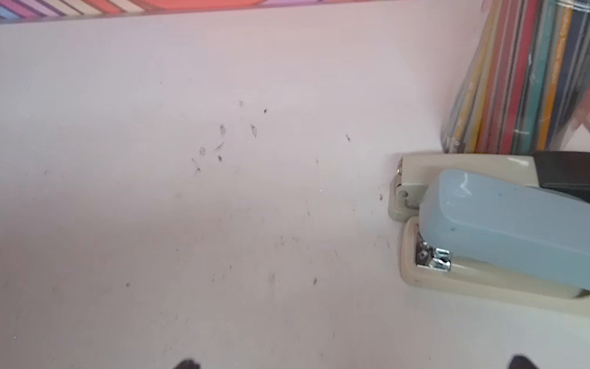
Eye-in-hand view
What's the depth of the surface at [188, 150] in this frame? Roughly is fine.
About 31 cm.
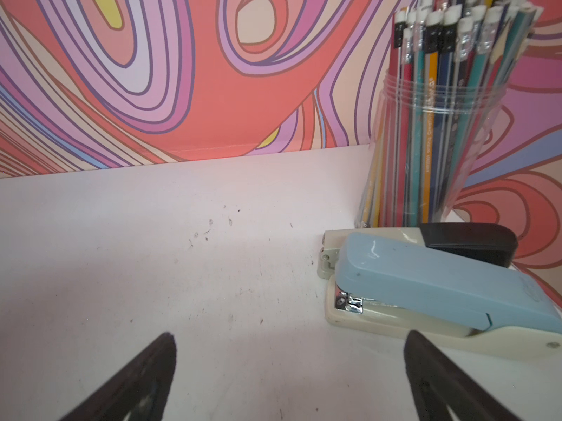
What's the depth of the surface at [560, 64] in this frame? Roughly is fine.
About 20 cm.
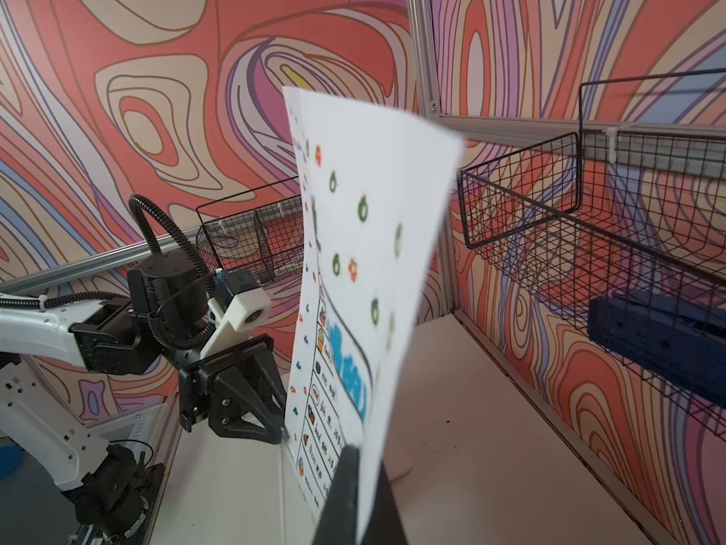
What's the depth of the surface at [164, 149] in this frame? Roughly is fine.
About 68 cm.
